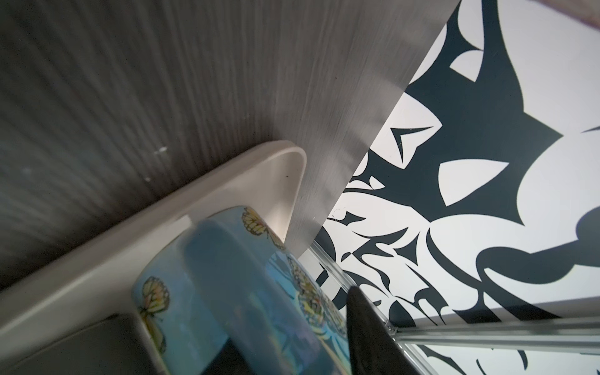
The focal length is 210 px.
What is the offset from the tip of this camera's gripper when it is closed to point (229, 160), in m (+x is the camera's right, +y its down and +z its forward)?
(-0.035, -0.059, 0.002)

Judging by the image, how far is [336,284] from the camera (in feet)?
2.705

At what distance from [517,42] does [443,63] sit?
6.9 cm

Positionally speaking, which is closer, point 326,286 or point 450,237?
point 450,237

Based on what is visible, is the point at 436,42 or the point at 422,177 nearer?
the point at 436,42

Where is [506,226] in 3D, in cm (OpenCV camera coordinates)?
(31.6, 6.8, 33.1)

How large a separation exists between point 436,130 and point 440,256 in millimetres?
279

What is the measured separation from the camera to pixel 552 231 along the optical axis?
29.1 cm

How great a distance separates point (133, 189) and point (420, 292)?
682mm

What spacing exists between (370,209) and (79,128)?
532 mm

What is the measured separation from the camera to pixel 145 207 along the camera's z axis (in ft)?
0.265

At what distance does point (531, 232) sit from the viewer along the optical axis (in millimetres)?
309

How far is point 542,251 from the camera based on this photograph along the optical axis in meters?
0.313

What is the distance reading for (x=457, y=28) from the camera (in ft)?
0.806

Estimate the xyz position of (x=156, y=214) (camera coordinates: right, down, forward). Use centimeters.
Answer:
(-5.6, 1.2, 7.8)

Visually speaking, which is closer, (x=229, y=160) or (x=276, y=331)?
(x=276, y=331)

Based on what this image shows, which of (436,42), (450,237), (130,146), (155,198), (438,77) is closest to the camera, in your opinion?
(130,146)

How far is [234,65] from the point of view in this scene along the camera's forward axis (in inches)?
2.72

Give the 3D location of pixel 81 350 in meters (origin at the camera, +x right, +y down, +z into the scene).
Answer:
(-0.102, 0.072, 0.095)

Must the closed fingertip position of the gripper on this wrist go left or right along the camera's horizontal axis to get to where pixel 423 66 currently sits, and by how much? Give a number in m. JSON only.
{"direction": "right", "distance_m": 0.160}

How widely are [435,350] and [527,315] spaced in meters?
0.366

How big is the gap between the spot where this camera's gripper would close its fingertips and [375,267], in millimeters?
637

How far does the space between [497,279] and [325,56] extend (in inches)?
19.94

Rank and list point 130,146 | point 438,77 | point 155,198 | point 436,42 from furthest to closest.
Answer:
point 438,77 > point 436,42 > point 155,198 > point 130,146

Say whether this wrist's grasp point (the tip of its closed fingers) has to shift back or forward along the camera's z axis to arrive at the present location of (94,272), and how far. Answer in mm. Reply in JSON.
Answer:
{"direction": "back", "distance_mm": 29}

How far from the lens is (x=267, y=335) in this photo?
7.2cm

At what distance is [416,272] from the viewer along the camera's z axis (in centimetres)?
54.0
